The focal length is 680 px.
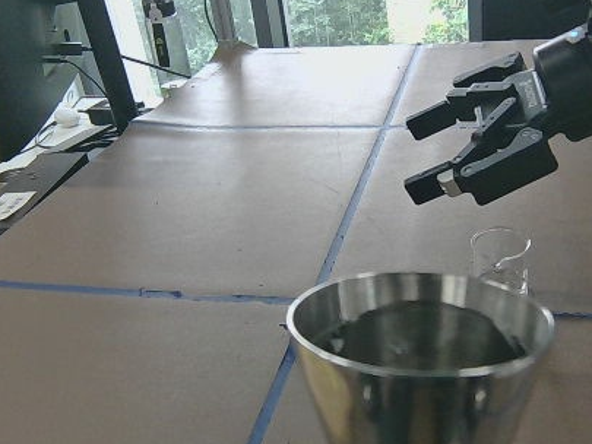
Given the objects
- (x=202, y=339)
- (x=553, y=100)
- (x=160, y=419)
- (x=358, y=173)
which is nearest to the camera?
(x=553, y=100)

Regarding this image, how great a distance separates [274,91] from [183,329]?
61.4 cm

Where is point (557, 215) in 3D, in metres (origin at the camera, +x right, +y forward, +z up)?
(0.275, 0.693, 0.007)

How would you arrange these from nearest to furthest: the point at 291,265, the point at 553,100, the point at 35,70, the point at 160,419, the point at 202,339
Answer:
the point at 553,100
the point at 160,419
the point at 202,339
the point at 291,265
the point at 35,70

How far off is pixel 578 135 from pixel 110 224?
1.802 feet

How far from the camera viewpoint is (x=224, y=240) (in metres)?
0.746

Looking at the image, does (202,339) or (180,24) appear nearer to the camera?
(202,339)

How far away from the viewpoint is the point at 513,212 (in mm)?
712

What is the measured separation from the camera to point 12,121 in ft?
3.049

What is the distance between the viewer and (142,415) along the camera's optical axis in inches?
21.21

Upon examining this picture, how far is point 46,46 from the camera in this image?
1058 mm

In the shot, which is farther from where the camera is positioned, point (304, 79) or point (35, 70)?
point (304, 79)

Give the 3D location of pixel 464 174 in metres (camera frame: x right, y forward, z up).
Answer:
(0.116, 0.462, 0.033)

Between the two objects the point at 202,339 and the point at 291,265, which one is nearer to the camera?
the point at 202,339

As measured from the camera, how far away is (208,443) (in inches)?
19.81

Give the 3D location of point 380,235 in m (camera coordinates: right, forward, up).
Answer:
(0.089, 0.710, -0.015)

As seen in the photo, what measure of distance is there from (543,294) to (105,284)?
1.390 feet

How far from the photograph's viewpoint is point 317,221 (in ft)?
2.479

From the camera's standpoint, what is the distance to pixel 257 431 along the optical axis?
50.5 cm

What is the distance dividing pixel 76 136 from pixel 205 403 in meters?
0.836

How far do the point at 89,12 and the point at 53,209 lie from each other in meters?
0.382

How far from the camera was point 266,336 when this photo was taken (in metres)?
0.597

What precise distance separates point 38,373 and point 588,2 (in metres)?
0.517
